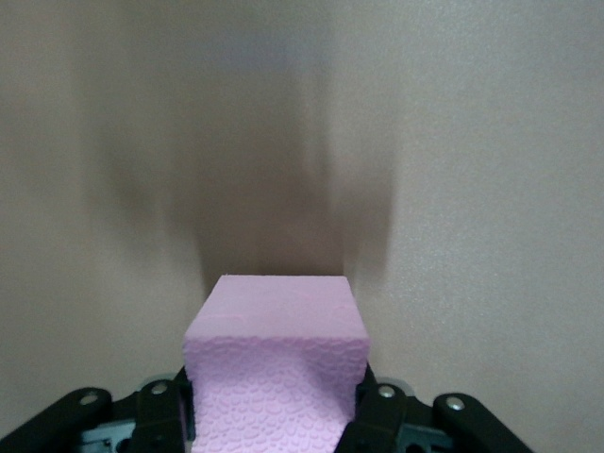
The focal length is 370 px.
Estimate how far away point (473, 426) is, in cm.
9.7
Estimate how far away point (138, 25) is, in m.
0.16
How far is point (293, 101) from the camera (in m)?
0.16
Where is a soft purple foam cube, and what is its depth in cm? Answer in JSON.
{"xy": [276, 346], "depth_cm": 11.6}
